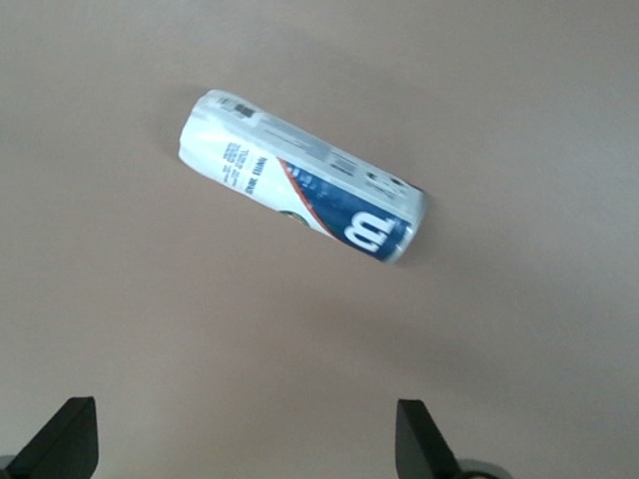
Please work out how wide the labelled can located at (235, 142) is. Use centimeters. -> Around 7.2 cm across.
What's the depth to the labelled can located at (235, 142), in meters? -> Somewhere near 0.428 m.
